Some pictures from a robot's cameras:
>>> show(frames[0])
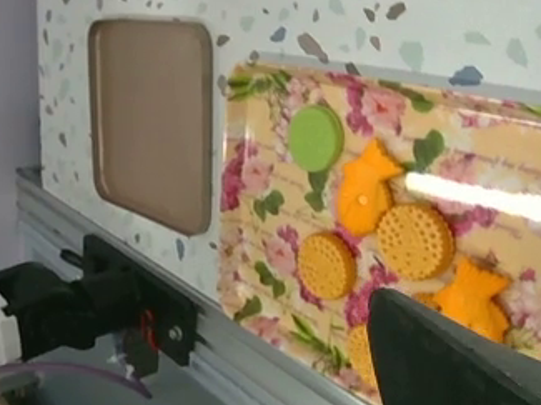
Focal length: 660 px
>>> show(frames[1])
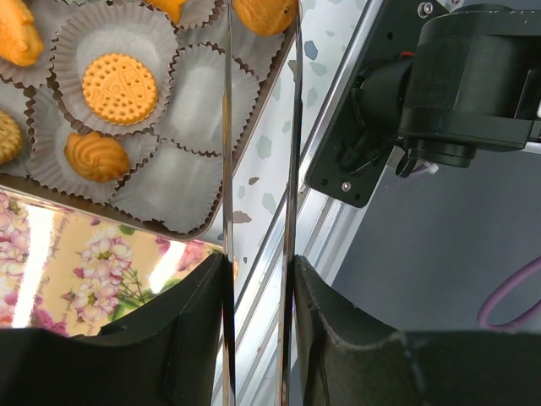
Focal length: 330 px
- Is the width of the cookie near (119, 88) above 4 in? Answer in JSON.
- {"result": false}
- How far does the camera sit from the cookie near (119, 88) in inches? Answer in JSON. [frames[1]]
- {"result_in": 8.8}
